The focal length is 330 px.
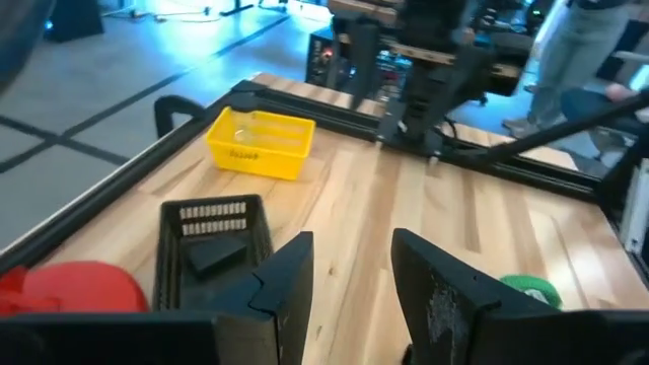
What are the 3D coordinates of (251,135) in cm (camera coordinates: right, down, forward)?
(-12.1, -8.2, 53.2)

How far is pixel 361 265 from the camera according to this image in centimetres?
41.2

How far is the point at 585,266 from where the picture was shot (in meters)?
0.47

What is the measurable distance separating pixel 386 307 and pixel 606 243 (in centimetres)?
40.1

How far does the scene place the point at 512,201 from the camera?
560 mm

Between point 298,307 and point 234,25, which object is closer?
point 298,307

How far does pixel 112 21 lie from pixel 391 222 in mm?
4182

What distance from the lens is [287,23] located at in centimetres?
430.0

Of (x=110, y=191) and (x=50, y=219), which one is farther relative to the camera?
(x=110, y=191)

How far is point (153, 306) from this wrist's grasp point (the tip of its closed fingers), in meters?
0.24

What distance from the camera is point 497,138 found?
734mm

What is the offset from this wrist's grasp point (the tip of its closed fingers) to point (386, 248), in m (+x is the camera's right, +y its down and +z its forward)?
(0.070, 0.065, 0.329)

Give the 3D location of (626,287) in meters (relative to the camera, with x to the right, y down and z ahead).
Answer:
(0.410, 0.139, 0.445)

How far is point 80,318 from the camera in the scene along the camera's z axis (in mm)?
35

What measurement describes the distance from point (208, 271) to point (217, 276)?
0.040 feet

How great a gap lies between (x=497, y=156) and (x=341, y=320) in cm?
43.1

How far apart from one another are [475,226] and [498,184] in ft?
0.48

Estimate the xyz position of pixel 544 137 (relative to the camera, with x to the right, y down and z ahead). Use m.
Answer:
(0.365, -0.081, 0.547)

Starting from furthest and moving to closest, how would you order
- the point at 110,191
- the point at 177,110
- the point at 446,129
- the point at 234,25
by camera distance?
the point at 234,25, the point at 446,129, the point at 177,110, the point at 110,191

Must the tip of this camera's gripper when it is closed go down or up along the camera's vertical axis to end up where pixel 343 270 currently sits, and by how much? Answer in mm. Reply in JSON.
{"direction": "down", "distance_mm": 84}

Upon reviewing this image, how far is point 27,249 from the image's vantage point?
0.34 meters

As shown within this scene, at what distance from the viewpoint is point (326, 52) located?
7.791ft

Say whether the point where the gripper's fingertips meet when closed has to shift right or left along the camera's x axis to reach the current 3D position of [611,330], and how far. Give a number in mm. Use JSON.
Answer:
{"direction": "right", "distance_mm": 21}

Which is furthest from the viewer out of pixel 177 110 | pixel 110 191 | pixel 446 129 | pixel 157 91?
pixel 157 91

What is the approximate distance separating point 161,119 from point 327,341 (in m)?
0.50

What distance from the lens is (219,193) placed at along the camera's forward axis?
0.47 metres

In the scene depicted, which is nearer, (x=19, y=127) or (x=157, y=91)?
(x=19, y=127)
